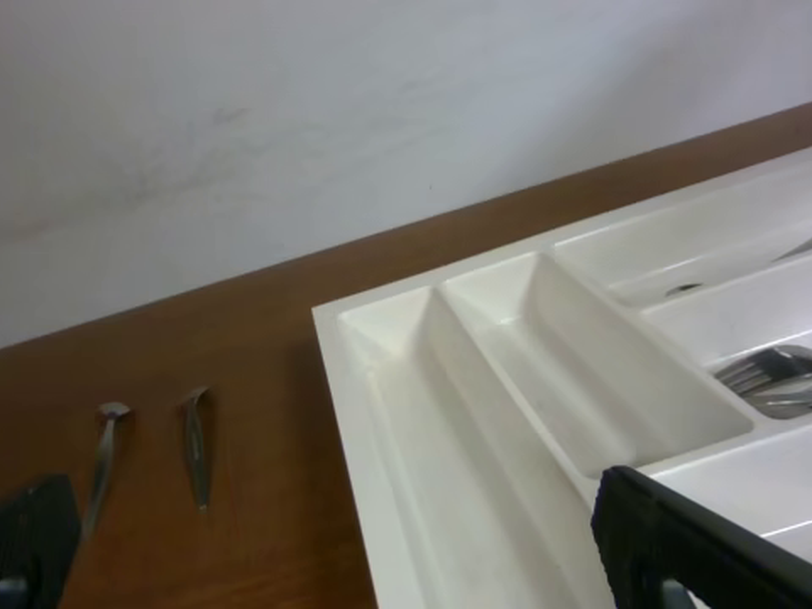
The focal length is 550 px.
If I wanted my jaws lined up with the fork @ 784,362, how far would I slide sideways? right by 242 mm
The fork @ 784,362: still ahead of the fingertips after they advance 100 mm in the direction they face? Return a boolean. true
